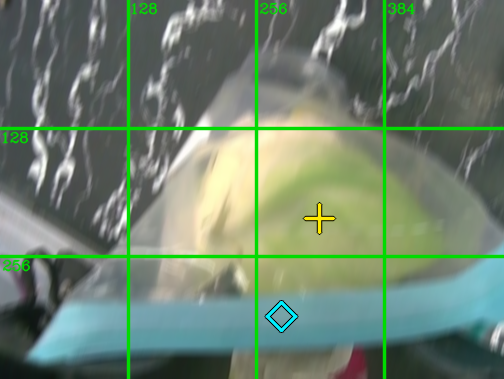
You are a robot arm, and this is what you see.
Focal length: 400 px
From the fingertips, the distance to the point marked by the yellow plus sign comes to five centimetres.
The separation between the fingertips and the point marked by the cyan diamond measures six centimetres.
